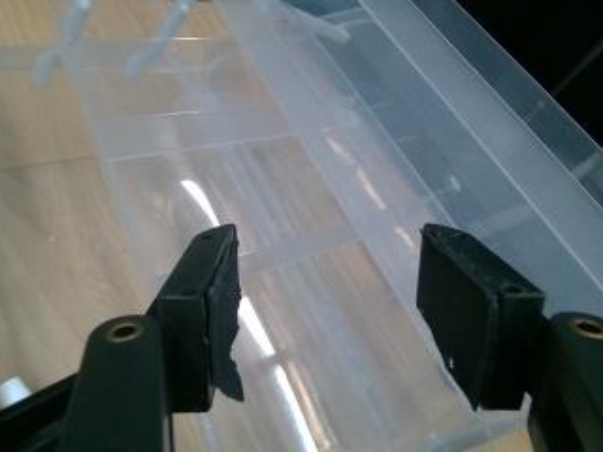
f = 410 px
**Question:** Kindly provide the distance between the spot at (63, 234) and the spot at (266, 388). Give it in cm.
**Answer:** About 19 centimetres, straight-line.

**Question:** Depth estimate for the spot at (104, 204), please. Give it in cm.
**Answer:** About 32 centimetres.

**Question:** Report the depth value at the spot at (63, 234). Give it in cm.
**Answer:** The depth is 30 centimetres.

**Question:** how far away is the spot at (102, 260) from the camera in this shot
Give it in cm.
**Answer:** 30 centimetres or so.

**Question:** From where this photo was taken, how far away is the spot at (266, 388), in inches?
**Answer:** It's roughly 11 inches from the lens.

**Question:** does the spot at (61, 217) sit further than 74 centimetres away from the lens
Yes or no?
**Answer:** no

